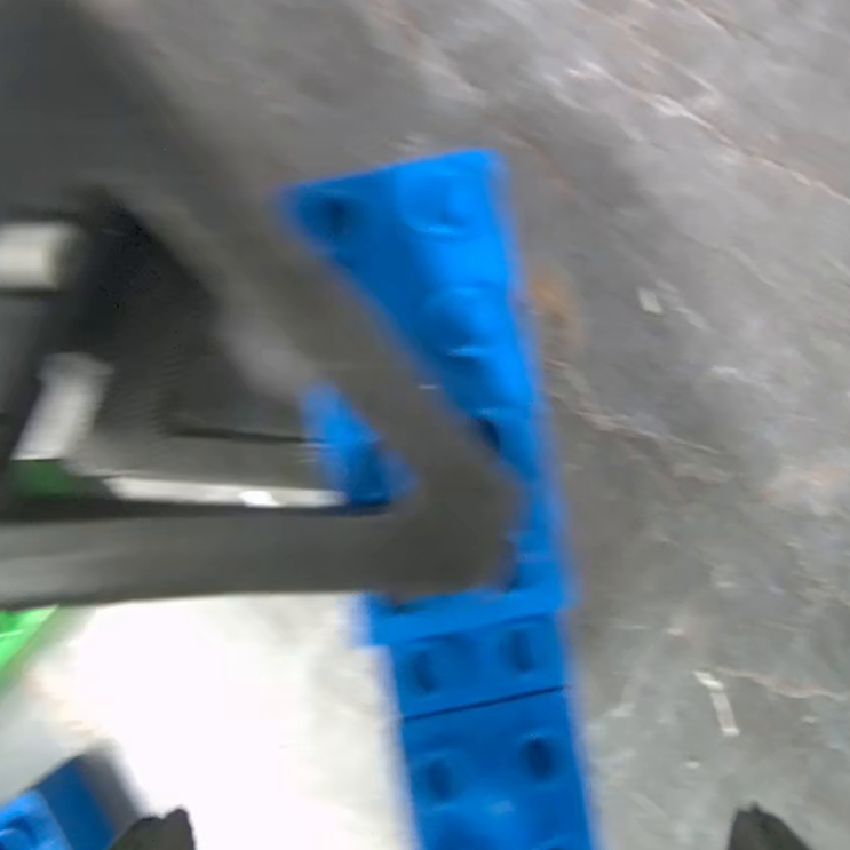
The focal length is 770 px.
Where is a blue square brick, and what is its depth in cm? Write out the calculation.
Pixel: (492, 763)
Opposite edges: (414, 822), (585, 790)
Size in the image = √((585 - 414)² + (822 - 790)²) = 174 px
Real size ≈ 2.7 cm
Depth = focal length × real size / size in the image = 770 × 2.7 / 174 = 11.9 cm
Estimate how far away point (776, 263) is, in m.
0.189
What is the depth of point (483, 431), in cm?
10.9
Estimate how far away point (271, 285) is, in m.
0.089
